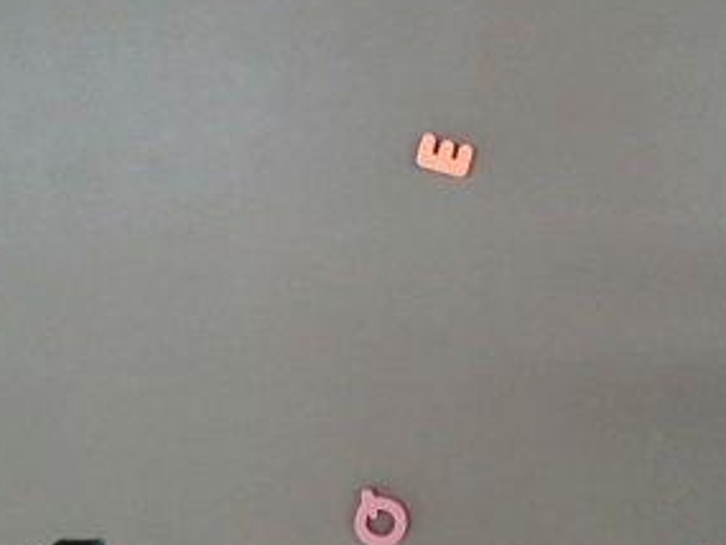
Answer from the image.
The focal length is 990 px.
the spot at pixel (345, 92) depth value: 61 cm.
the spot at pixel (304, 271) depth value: 62 cm.
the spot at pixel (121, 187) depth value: 63 cm.
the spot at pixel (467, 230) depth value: 61 cm.
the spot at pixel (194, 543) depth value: 64 cm.
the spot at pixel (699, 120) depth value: 59 cm.
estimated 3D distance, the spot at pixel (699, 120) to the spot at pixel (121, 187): 36 cm.
